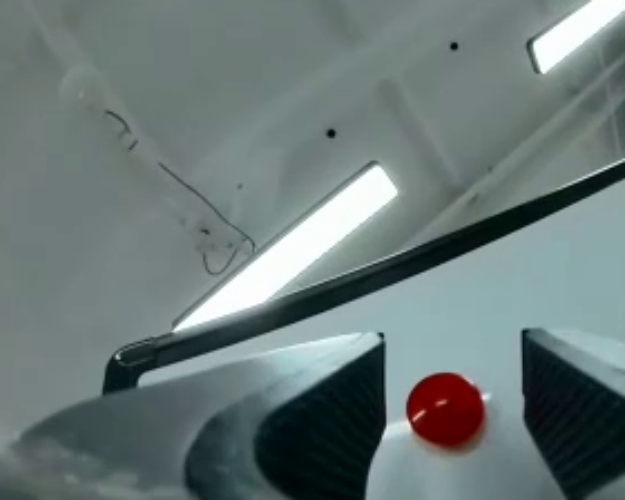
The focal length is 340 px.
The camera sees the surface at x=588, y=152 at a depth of 2.333 m.
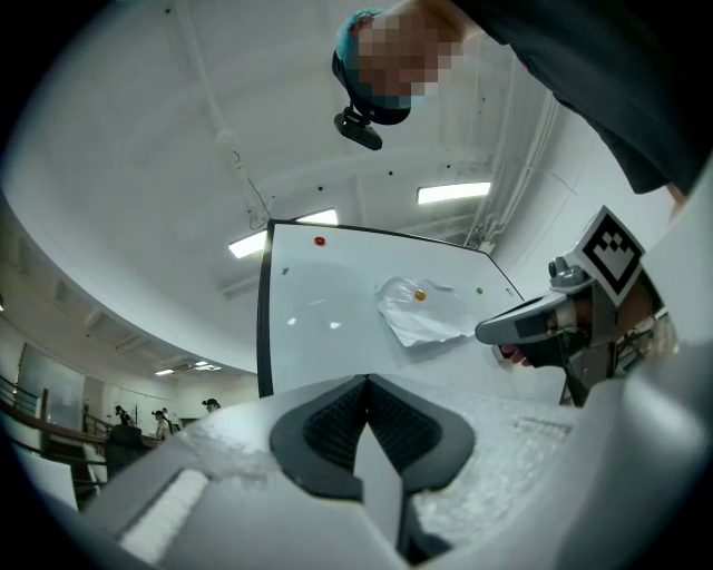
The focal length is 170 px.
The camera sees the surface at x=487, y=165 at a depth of 2.305 m.
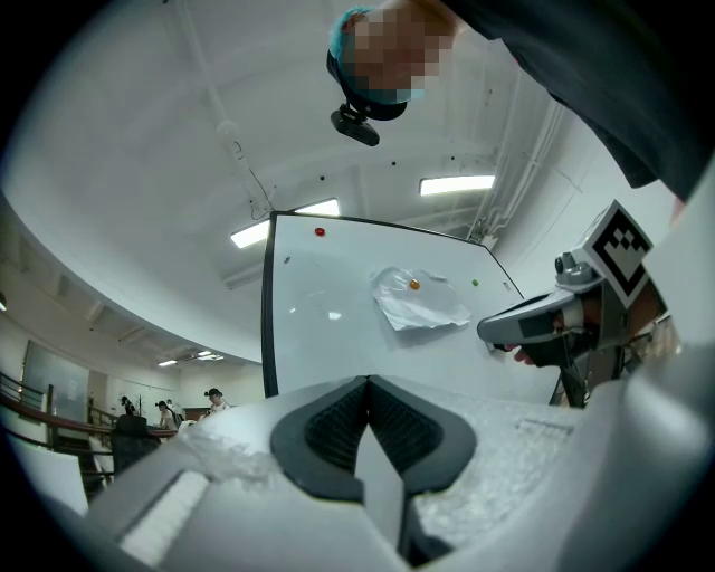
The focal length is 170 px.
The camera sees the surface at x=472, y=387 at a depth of 0.332 m.
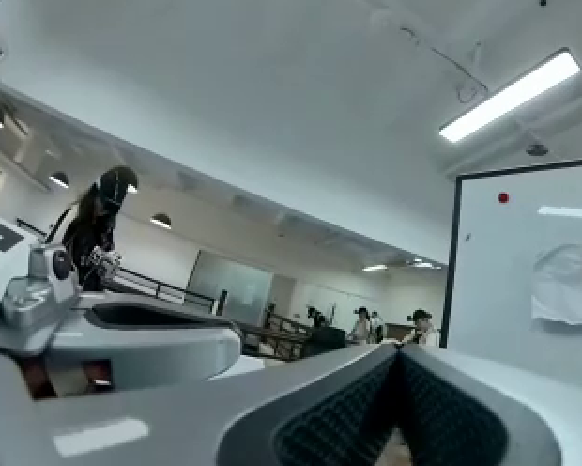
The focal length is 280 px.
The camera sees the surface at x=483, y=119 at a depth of 1.660 m.
